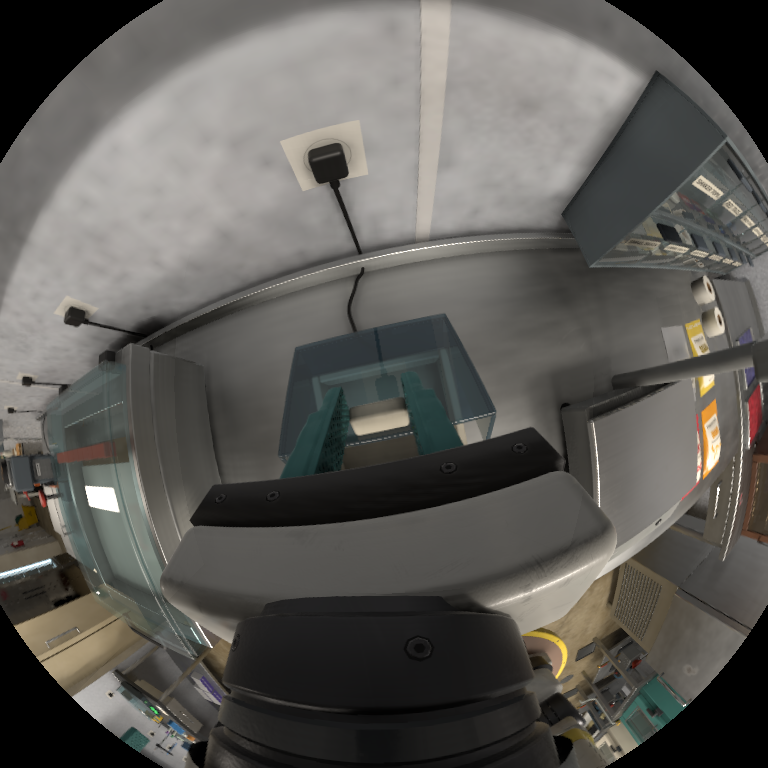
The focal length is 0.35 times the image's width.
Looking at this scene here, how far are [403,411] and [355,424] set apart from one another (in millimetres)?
34

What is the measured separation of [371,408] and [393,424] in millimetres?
19

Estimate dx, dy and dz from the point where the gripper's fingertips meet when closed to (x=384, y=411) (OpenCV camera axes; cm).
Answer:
(0.7, 1.0, -0.9)

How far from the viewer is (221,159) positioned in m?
0.160

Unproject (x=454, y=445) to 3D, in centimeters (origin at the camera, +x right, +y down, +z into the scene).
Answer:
(2.5, 2.2, 9.2)

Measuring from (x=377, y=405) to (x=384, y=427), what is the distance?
17 millimetres

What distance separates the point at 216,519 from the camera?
0.060m

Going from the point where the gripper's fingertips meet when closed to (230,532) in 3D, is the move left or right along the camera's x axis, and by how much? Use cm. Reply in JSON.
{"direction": "left", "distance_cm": 3.4}

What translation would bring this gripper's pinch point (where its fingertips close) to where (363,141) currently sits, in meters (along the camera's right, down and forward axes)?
(-0.014, -0.253, 0.005)

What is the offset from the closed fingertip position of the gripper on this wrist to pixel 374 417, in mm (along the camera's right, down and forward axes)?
(0, 14, -9)

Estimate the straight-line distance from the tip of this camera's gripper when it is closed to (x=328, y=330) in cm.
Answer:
26.7

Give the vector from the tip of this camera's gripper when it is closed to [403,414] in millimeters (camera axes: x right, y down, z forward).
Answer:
(20, 12, -9)

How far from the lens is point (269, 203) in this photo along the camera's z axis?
0.246 meters

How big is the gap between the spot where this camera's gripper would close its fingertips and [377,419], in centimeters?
1.8

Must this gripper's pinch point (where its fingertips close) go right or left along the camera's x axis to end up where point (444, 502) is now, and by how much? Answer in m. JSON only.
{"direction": "right", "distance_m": 0.021}

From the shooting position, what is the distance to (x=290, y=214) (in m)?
0.276

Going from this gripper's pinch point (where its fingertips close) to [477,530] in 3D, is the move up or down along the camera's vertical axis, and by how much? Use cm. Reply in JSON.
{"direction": "down", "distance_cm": 2.1}

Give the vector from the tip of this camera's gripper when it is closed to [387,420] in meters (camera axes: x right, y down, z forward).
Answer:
(0.009, 0.017, -0.006)

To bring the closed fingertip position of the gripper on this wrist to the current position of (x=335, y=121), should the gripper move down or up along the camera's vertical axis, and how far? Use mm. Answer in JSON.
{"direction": "up", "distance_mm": 252}

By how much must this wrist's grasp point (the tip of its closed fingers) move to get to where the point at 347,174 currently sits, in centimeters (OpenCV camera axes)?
(-3.1, -22.4, 2.9)
